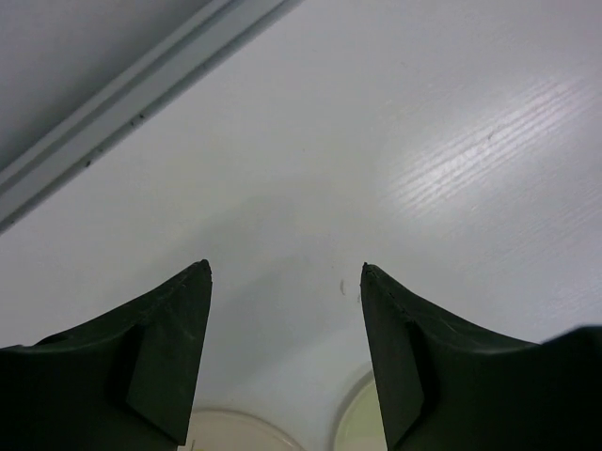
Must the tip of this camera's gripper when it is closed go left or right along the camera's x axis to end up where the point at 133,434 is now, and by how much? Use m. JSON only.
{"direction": "left", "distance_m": 0.031}

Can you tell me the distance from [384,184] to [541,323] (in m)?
0.17

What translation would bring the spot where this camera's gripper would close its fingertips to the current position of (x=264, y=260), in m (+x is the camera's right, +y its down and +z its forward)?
(-0.027, 0.011, 0.166)

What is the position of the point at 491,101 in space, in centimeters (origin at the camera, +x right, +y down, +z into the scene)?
(14.4, -9.7, 28.3)

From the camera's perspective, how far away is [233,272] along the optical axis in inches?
12.56

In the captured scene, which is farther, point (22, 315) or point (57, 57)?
point (22, 315)

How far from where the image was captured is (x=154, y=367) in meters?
0.09

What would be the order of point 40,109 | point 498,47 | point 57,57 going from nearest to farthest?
point 498,47 → point 57,57 → point 40,109

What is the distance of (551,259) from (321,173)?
192mm

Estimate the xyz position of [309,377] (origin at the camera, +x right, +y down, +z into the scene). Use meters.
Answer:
(0.005, 0.130, 0.315)

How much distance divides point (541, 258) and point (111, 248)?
1.193ft

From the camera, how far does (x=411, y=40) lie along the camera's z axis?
0.945 ft

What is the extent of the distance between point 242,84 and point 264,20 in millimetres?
56

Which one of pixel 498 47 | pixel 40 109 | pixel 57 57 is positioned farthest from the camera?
pixel 40 109

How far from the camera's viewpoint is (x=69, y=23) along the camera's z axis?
284 millimetres

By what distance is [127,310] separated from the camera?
0.309 ft

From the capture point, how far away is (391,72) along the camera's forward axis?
292 millimetres

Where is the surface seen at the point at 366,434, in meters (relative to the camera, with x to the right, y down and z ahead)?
(0.053, 0.178, 0.311)

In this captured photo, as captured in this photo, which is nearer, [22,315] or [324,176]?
[324,176]

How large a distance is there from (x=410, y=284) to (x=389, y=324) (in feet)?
0.69

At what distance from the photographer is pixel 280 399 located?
1.050ft

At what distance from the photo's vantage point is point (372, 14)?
29.1cm

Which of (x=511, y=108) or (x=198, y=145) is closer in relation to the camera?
(x=511, y=108)

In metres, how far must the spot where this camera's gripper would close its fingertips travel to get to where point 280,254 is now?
0.16

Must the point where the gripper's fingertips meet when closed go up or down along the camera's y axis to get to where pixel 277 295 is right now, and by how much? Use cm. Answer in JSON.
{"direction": "down", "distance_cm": 4.1}

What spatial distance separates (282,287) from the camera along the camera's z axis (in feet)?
1.03

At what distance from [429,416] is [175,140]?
30.4 centimetres
